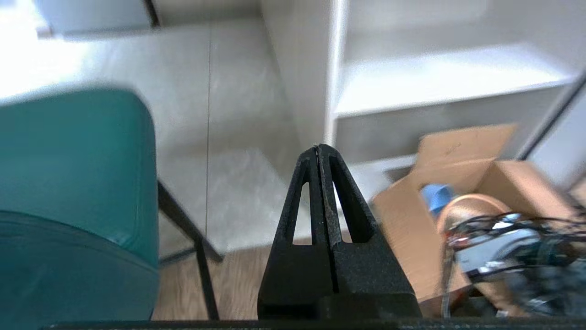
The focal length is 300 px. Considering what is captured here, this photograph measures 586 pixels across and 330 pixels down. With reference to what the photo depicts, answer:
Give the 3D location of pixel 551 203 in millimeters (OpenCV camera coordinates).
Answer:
(638, 93, 717)

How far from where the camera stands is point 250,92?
1.459m

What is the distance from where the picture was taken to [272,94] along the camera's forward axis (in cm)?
143.9

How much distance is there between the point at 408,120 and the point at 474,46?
362 millimetres

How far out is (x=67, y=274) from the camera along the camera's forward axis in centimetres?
15.5

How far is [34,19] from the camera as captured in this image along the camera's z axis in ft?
6.146

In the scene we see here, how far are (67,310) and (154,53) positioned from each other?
1.918 meters

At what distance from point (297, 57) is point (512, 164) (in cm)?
66.3

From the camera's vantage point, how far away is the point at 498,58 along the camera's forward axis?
714 millimetres

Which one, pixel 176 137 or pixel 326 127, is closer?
pixel 326 127

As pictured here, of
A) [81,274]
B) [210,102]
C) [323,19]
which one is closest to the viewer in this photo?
[81,274]

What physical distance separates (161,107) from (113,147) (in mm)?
1215

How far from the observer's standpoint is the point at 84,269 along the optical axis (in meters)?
0.165

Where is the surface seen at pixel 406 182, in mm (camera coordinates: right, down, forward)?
(295, 42, 772)

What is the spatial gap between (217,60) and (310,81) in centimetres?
115.4

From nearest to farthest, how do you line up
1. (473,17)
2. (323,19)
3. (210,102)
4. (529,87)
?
(323,19) → (529,87) → (473,17) → (210,102)

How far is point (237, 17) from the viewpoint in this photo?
2.052 m

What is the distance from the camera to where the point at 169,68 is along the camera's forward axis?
1.638m

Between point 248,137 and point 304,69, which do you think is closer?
point 304,69

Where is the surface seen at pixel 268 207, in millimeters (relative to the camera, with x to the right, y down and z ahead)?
(-87, 140, 992)

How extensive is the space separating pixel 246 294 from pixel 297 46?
2.263ft

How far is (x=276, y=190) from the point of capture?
1039mm

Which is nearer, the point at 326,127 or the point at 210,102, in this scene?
the point at 326,127
